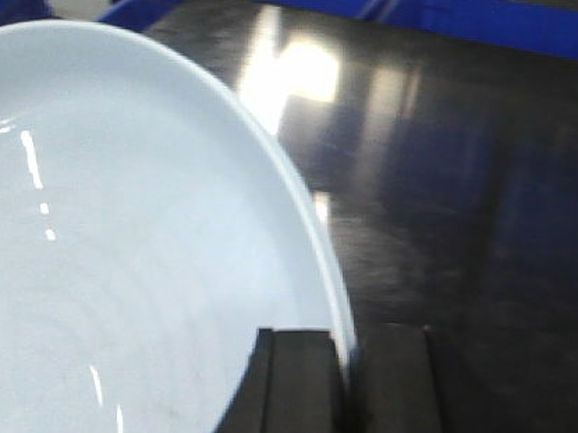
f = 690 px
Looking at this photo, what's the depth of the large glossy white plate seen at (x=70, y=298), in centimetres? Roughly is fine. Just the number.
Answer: 19
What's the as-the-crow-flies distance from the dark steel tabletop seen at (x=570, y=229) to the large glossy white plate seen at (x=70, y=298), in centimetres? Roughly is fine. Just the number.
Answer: 36
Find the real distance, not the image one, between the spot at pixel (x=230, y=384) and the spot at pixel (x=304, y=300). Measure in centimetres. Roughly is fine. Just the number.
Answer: 3
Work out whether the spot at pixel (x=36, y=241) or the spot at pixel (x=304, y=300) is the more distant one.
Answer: spot at pixel (x=36, y=241)
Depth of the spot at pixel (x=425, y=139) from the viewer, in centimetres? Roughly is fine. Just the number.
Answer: 54
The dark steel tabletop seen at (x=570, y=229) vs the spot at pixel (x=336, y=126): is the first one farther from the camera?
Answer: No
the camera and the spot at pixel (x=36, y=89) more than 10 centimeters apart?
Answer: Yes
